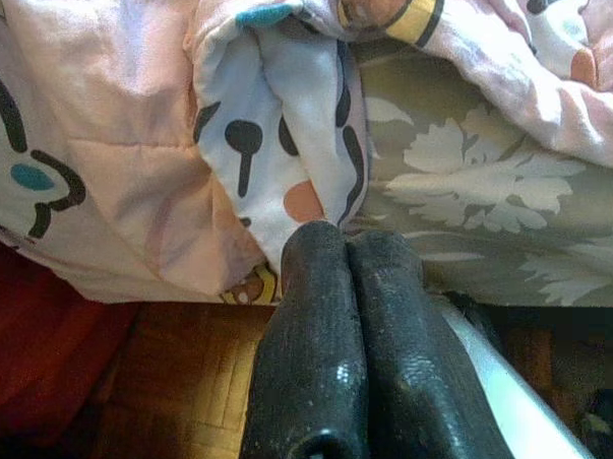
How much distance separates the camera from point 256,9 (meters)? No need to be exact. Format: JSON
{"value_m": 0.15}
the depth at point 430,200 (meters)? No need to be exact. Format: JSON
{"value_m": 0.25}
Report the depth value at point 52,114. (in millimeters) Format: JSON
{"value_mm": 247}
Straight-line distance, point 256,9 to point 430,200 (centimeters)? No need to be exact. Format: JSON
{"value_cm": 15}
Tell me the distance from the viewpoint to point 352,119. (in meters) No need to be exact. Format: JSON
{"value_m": 0.23}
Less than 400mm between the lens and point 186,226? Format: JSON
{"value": true}
